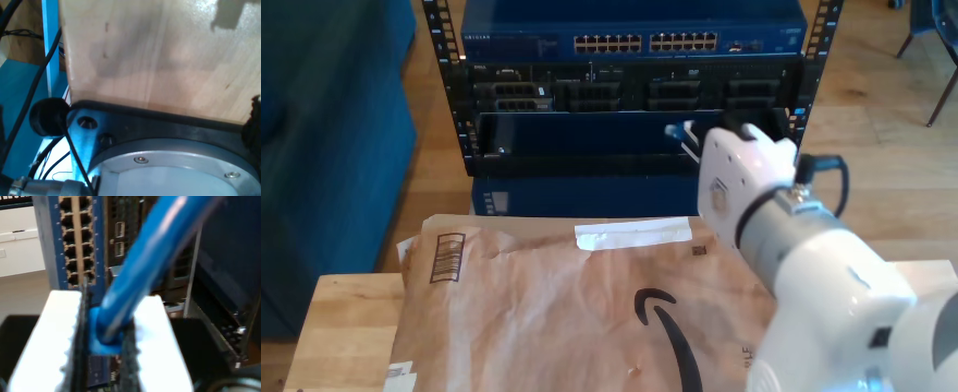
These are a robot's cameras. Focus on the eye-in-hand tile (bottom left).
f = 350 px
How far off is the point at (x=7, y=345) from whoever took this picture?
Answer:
Close to 80 mm.
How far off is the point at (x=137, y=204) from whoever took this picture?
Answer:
Close to 290 mm.
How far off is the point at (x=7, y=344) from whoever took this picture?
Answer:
Close to 81 mm.
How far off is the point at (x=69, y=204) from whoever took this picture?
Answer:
Close to 284 mm.
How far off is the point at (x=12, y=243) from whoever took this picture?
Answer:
Close to 3261 mm.
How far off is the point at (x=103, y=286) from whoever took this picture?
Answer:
Close to 336 mm.
